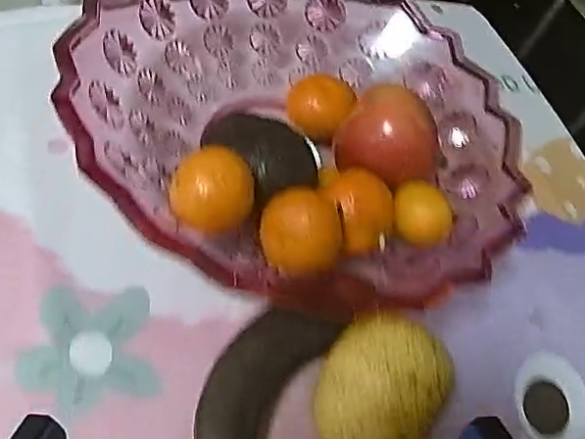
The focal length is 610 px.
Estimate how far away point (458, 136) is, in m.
0.368
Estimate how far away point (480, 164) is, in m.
0.350
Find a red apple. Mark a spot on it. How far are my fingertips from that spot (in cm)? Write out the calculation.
Where the fingertips would meet: at (253, 426), depth ~ 13.1 cm
Red apple: at (391, 131), depth ~ 31.5 cm
Ahead = object depth - fingertip depth = 31.5 - 13.1 = 18.4 cm
Right of the fingertips ~ 7.4 cm
Down from the fingertips ~ -10.9 cm
Straight-line distance = sqrt(ahead**2 + right**2 + down**2) = sqrt(18.4**2 + 7.4**2 + (-10.9)**2) = 22.6 cm
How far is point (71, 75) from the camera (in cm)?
27.9
